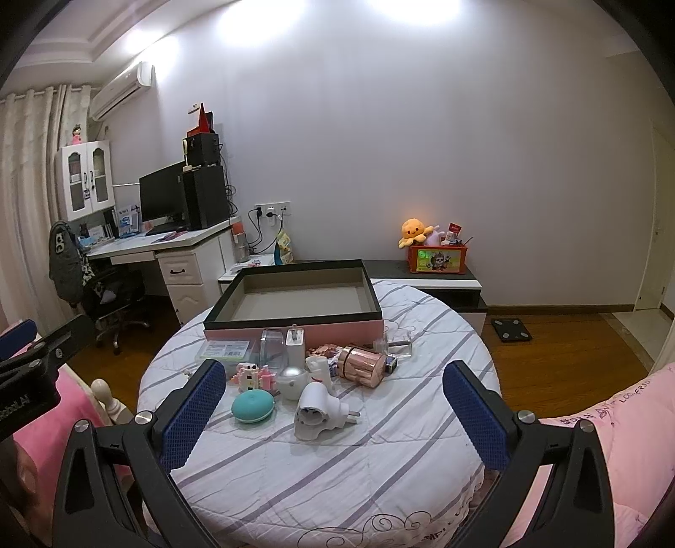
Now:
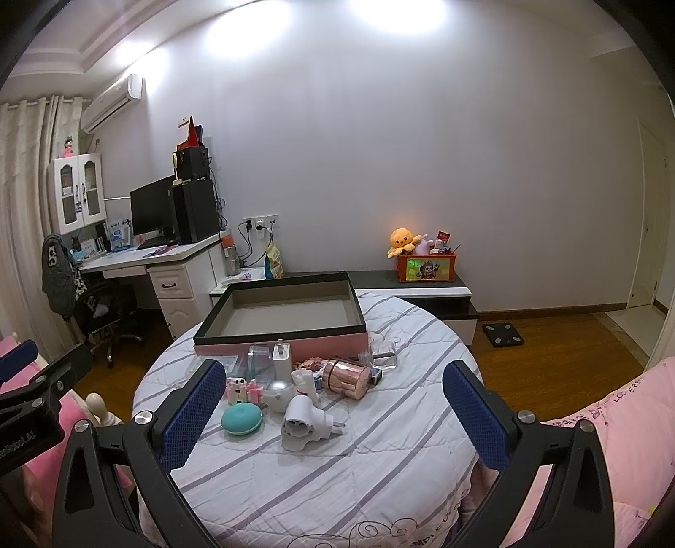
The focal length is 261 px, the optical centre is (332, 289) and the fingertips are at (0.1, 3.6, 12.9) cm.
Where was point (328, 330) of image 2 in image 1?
[342, 316]
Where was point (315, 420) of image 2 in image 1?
[330, 408]
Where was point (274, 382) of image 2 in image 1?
[288, 369]
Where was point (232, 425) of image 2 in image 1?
[243, 412]
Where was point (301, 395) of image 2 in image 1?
[315, 382]
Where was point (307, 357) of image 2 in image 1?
[321, 343]
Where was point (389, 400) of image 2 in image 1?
[404, 389]
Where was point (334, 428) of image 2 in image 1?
[349, 416]
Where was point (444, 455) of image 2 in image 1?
[460, 447]
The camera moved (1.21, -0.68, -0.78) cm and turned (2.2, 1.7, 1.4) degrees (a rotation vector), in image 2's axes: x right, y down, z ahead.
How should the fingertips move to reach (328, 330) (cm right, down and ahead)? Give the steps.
In image 1: (342, 316)
Lens distortion: small
Corrected for the turn = (342, 316) rotated by (-2.2, -1.7, -1.4) degrees = (335, 326)
Disparity in x = 335 - 328 = 7 px, too small to triangulate
Depth by eye ≈ 37.4 cm
Right of the camera = (x - centre x) · depth / focal length = (328 - 332) · 37.4 / 261 = -0.6 cm
Down from the camera = (y - centre y) · depth / focal length = (330 - 289) · 37.4 / 261 = 5.9 cm
From the fingertips = (right, down, depth) - fingertips = (-0.6, 5.9, 37.4) - (0.1, 3.6, 12.9) = (-0.7, 2.3, 24.5) cm
Between the fingers? no
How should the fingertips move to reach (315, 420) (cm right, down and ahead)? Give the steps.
In image 1: (330, 408)
Lens distortion: too large to triangulate
Depth by eye ≈ 25.1 cm
Right of the camera ≈ -1.8 cm
Down from the camera ≈ 13.9 cm
From the fingertips = (right, down, depth) - fingertips = (-1.8, 13.9, 25.1) - (0.1, 3.6, 12.9) = (-1.9, 10.3, 12.2) cm
Between the fingers? no
